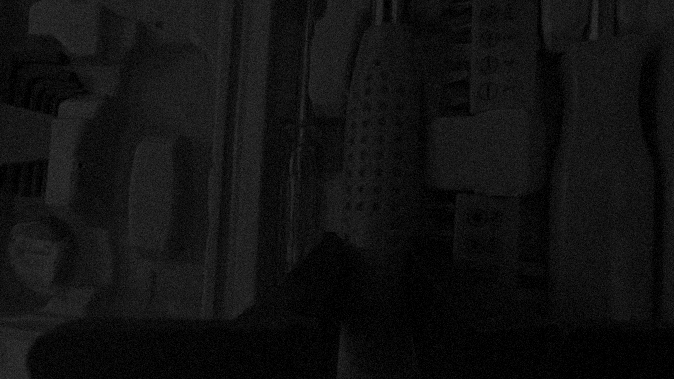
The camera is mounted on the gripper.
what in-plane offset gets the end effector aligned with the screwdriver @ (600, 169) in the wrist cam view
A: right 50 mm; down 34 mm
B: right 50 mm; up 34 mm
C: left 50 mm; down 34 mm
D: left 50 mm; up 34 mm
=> B
